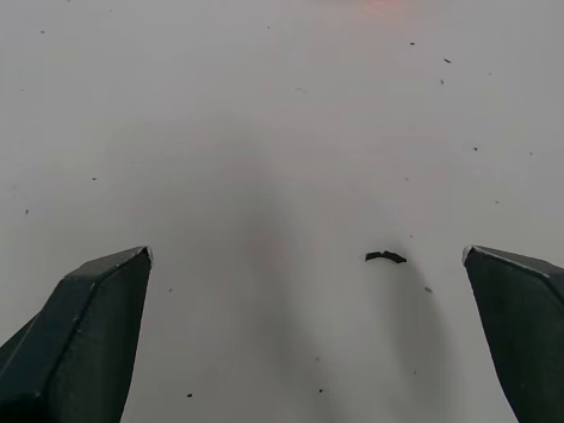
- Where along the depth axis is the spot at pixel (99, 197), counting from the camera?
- Approximately 0.135 m
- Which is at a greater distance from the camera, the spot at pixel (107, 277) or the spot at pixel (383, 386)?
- The spot at pixel (383, 386)
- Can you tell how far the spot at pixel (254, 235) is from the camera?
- Approximately 0.137 m
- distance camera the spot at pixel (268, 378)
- Approximately 0.122 m
